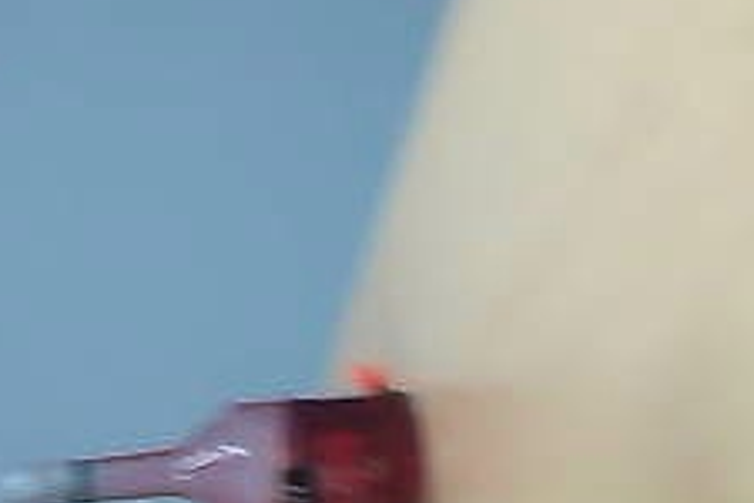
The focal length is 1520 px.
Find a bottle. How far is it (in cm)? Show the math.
Pixel: (276, 464)
Endpoints: (0, 484), (422, 454)
Size in pixels = √((422 − 0)² + (484 − 454)²) = 423 px
Physical size ≈ 28.6 cm
Distance from the camera = focal length × physical size / size in pixels = 1520 × 28.6 / 423 = 102.8 cm
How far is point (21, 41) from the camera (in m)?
2.074
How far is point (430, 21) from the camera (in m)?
2.301
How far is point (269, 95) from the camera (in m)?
2.156
